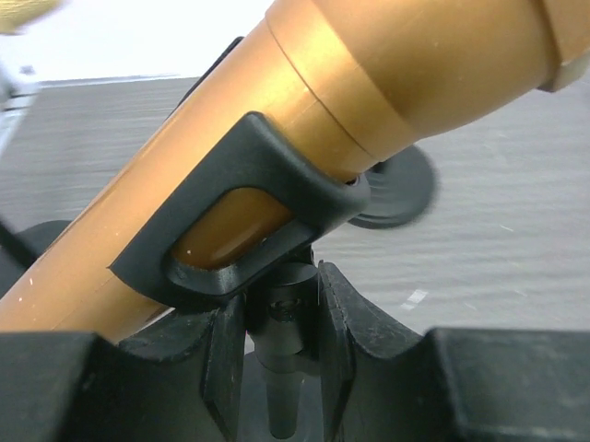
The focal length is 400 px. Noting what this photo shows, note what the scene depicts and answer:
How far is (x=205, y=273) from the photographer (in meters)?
0.081

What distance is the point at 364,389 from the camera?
69 millimetres

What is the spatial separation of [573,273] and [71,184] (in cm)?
47.3

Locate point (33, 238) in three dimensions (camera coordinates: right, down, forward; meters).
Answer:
(-0.232, 0.016, 0.346)

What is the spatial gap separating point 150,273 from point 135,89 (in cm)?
50.7

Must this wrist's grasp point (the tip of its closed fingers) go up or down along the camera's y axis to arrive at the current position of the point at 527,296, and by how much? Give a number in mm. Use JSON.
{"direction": "down", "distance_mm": 40}

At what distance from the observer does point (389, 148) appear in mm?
69

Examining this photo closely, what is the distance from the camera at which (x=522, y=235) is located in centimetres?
34.3

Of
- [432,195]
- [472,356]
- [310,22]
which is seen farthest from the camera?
[432,195]

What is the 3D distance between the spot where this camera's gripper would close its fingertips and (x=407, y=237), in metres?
0.224

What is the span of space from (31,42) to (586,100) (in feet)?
2.232

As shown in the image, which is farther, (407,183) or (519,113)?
(519,113)

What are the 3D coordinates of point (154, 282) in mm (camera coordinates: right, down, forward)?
(-27, 12, 77)

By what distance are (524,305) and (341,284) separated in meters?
0.250

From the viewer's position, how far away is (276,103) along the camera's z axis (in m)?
0.063

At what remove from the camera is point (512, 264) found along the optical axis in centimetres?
32.6

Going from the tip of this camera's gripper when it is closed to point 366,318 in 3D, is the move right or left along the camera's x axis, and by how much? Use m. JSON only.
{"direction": "right", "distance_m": 0.022}

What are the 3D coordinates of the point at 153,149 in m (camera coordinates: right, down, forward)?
(-0.027, -0.014, 0.076)

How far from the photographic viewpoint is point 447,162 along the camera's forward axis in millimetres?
401

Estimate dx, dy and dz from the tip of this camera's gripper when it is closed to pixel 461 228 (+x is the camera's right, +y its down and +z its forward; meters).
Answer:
(0.151, -0.012, 0.202)

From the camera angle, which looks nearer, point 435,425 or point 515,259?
point 435,425

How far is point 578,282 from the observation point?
0.313m

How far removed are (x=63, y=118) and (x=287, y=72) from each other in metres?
0.523

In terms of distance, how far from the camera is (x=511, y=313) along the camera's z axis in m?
0.301

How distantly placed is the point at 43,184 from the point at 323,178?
0.442m

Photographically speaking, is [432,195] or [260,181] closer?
[260,181]

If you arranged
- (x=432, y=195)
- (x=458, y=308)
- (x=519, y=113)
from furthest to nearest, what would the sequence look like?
(x=519, y=113) > (x=432, y=195) > (x=458, y=308)
